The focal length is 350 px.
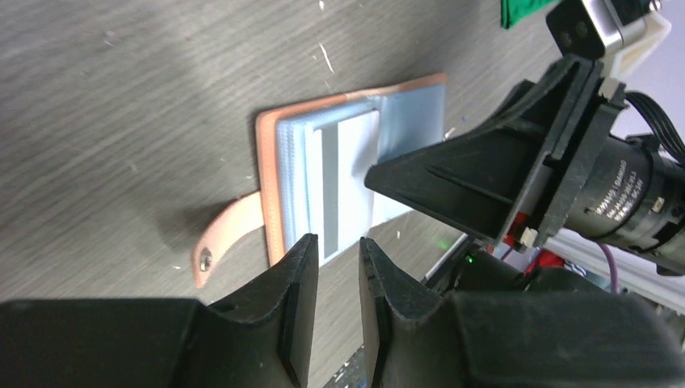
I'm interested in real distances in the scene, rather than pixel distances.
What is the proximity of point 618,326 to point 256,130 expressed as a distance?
0.518 ft

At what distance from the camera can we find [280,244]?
0.670 ft

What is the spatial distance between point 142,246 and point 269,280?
93 mm

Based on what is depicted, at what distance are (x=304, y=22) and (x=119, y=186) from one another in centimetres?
10.8

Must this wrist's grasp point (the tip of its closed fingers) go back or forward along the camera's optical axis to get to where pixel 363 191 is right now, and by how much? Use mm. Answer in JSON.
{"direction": "forward", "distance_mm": 77}

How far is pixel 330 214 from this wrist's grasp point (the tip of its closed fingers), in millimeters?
64

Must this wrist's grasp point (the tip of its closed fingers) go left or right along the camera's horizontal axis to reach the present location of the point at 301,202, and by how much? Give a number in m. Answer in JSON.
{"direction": "left", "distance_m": 0.020}

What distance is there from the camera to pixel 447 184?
0.194m

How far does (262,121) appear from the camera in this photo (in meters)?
0.166

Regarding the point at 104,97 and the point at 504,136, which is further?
the point at 504,136

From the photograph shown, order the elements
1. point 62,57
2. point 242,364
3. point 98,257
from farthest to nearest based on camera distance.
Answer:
point 98,257
point 62,57
point 242,364

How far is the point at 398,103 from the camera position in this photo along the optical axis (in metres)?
0.224

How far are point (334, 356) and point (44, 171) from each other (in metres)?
0.261

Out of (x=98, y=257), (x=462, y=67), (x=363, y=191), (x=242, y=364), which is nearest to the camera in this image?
(x=242, y=364)

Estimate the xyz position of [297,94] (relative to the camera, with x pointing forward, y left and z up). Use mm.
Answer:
(177, 23, 51)

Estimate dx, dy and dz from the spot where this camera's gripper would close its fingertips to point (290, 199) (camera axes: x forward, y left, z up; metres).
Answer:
(0.039, 0.026, 0.016)

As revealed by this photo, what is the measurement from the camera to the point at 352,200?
0.730 ft

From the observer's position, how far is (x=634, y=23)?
0.183m

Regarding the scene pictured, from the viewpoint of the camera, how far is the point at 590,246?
2.065ft

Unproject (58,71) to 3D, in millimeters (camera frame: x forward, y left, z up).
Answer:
(112, 92, 40)

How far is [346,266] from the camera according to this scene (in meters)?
0.268

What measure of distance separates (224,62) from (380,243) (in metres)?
0.189

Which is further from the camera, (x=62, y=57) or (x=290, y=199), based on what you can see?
(x=290, y=199)

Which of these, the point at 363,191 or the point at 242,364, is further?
the point at 363,191

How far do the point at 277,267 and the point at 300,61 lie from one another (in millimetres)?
111

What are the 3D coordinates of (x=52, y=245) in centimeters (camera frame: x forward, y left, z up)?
(13.0, 10.9, -1.8)

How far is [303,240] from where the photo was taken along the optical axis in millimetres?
131
